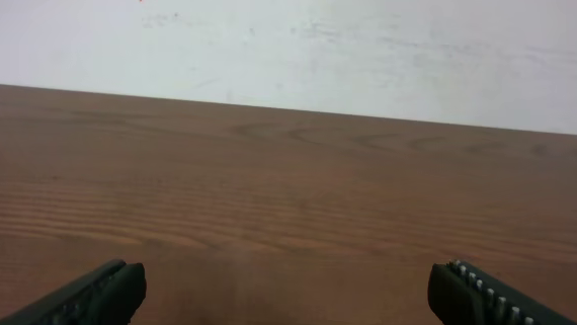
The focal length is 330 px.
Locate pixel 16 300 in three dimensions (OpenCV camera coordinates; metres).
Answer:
(-0.207, 0.105, 0.249)

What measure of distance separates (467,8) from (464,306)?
600mm

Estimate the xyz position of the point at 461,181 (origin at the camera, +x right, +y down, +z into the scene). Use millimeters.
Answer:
(244, 27, 461)

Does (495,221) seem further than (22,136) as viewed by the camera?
No

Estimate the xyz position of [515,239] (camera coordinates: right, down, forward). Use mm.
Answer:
(257, 87, 368)

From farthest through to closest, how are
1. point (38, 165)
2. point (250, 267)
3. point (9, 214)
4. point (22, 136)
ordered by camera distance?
point (22, 136) → point (38, 165) → point (9, 214) → point (250, 267)

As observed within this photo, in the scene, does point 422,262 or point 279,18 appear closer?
point 422,262

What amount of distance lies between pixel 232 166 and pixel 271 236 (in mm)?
134

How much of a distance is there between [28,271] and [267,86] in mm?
434

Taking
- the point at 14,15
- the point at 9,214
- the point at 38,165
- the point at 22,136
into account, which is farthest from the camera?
the point at 14,15

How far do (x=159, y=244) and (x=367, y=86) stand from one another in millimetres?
450

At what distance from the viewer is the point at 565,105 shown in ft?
2.09

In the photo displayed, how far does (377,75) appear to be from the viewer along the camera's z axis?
0.59m

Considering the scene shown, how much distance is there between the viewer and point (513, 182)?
1.556 ft

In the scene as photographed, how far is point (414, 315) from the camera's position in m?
0.27

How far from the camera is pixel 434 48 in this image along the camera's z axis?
0.57 meters

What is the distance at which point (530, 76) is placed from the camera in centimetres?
60.3

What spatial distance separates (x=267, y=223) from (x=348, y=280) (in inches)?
4.05

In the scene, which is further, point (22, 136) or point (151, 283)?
point (22, 136)

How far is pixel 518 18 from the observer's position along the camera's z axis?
0.55 metres

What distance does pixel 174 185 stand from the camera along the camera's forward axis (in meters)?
0.39

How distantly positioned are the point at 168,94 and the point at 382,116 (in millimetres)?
401

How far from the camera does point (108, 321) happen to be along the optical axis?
0.257 ft
